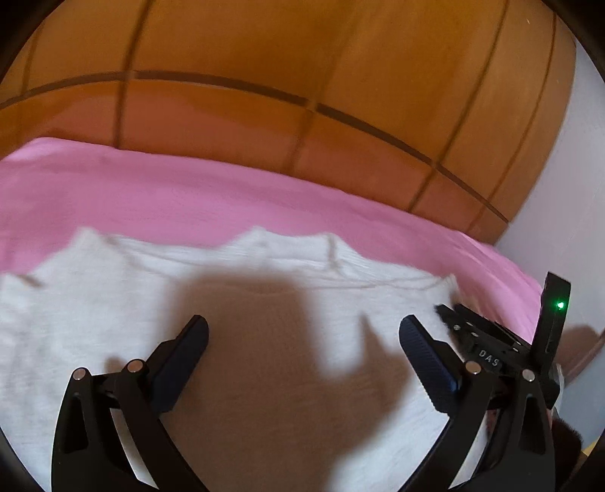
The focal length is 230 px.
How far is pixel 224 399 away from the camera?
4.01 inches

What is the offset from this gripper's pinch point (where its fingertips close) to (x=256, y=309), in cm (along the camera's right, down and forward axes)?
(-3.0, 0.5, 2.6)

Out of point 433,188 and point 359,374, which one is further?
point 433,188

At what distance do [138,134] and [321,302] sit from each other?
18.21 inches

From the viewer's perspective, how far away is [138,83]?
10.47 inches

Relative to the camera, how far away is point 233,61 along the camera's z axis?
296 mm

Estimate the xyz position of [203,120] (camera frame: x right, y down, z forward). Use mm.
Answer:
(-183, -248, 360)

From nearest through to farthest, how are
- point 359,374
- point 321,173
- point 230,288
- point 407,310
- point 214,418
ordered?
point 214,418, point 359,374, point 230,288, point 407,310, point 321,173

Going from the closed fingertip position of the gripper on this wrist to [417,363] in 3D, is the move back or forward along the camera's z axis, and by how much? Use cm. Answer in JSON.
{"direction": "back", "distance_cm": 3.9}

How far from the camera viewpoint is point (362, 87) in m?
0.37

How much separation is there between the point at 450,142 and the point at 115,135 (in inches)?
31.13

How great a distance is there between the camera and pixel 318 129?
1.382 feet

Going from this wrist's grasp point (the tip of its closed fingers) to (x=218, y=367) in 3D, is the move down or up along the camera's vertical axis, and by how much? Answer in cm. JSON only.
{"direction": "down", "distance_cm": 3.2}

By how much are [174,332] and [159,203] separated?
0.600 feet

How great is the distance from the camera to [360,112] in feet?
1.34

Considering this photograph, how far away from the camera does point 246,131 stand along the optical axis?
0.40m

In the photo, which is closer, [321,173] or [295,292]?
[295,292]

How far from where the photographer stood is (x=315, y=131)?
1.386ft

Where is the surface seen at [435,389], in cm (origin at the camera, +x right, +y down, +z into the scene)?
(5.6, 5.7, 7.1)

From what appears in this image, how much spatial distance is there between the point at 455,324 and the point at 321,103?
0.43m

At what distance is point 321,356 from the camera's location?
0.14 metres

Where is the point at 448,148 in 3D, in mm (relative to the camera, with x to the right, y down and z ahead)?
(396, -275, 480)

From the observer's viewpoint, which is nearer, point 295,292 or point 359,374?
point 359,374

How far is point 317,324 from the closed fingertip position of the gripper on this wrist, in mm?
37

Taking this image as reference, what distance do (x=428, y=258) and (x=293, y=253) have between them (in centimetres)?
28.9

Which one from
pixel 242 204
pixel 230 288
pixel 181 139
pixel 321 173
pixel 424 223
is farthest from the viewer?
pixel 424 223

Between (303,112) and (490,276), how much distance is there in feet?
1.90
